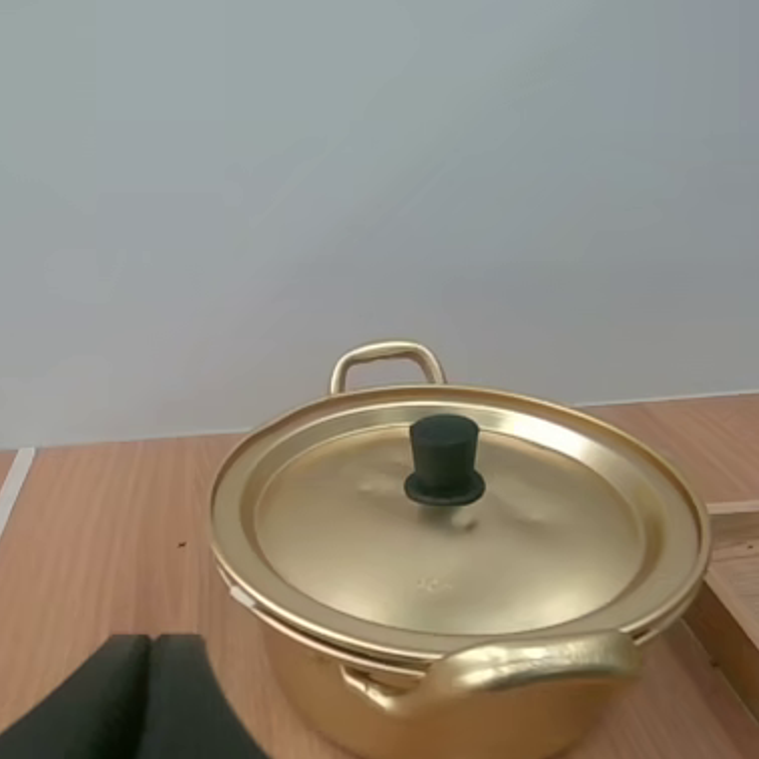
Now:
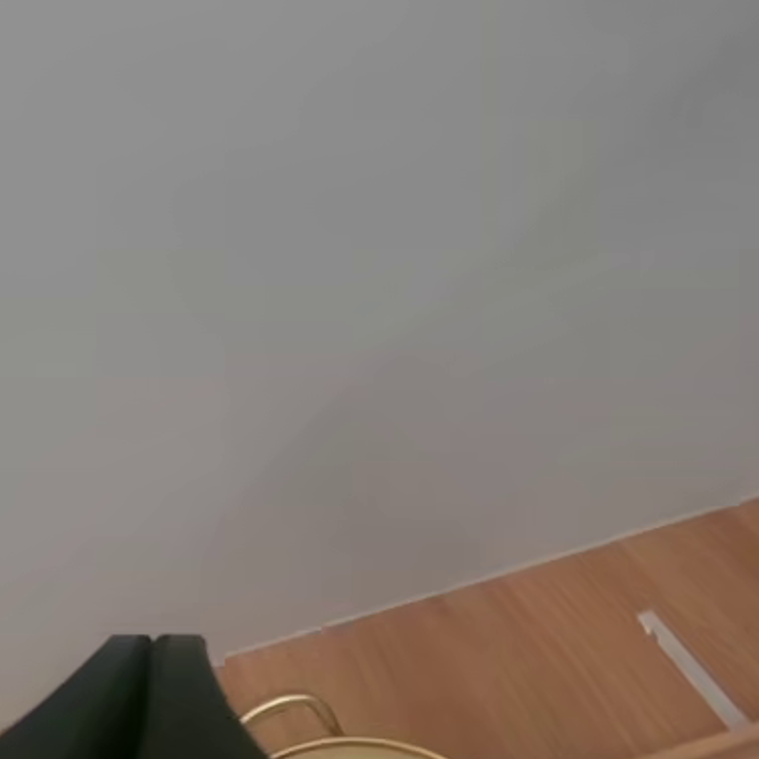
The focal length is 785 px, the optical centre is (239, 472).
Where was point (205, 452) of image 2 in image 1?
[357, 128]
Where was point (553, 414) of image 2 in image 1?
[717, 176]
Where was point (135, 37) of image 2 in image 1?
out of view
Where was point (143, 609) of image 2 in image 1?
[266, 326]
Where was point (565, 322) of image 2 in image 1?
[742, 45]
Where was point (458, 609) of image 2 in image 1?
hidden
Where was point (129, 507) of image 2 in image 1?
[276, 180]
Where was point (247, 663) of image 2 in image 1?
hidden
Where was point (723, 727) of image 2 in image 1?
out of view
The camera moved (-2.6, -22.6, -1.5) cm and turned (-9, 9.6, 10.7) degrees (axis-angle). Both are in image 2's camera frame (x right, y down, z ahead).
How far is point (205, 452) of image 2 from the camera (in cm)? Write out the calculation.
In image 1: (357, 128)
Lens distortion: small
Corrected for the turn = (357, 128) rotated by (9, -9.6, -10.7) degrees = (146, -34)
Shift in y = -34 - 452 = -486 px
Pixels from centre = -34 - 472 = -506 px
Depth = (focal length * move down - pixels from centre * move ahead) / shift = (785 * (-22.6) - (-506) * (-1.5)) / (-486) = (-17741 - 759) / (-486) = -18500 / (-486) = 38.1 cm
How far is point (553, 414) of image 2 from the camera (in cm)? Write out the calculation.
In image 1: (717, 176)
Lens distortion: small
Corrected for the turn = (717, 176) rotated by (9, -9.6, -10.7) degrees = (510, -18)
Shift in y = -18 - 414 = -432 px
Pixels from centre = -18 - 472 = -490 px
Depth = (focal length * move down - pixels from centre * move ahead) / shift = (785 * (-22.6) - (-490) * (-1.5)) / (-432) = (-17741 - 735) / (-432) = -18476 / (-432) = 42.8 cm
